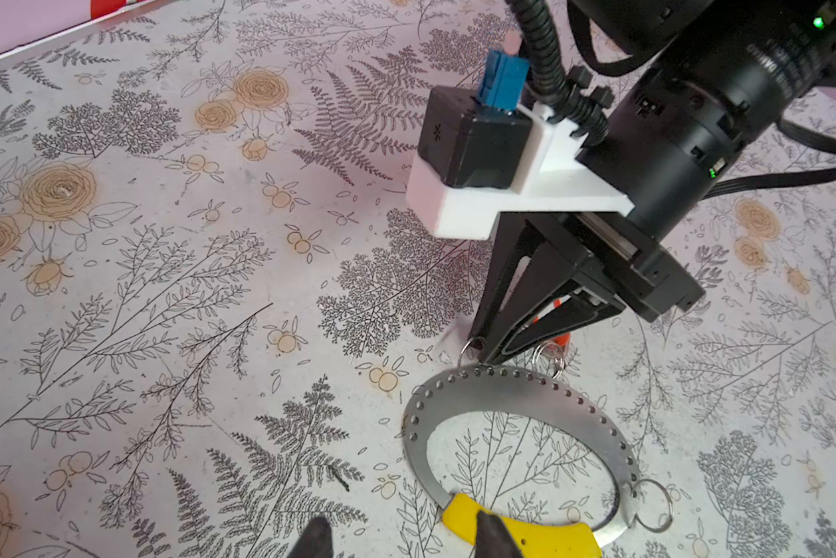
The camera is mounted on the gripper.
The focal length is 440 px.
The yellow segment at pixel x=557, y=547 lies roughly 168 millimetres from the fingertips.
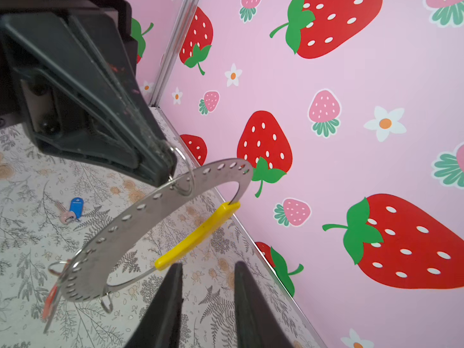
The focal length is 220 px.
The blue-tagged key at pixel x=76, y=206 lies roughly 439 millimetres from the fingertips.
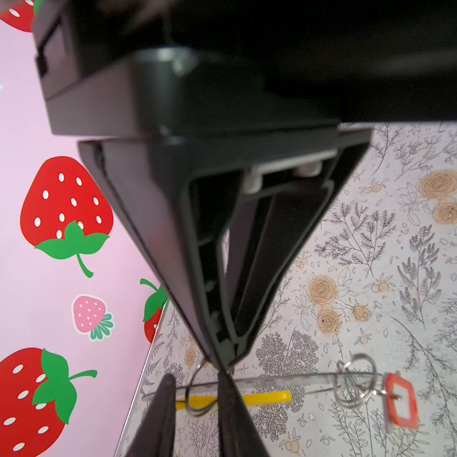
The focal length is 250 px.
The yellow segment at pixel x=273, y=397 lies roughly 286 millimetres from the fingertips.
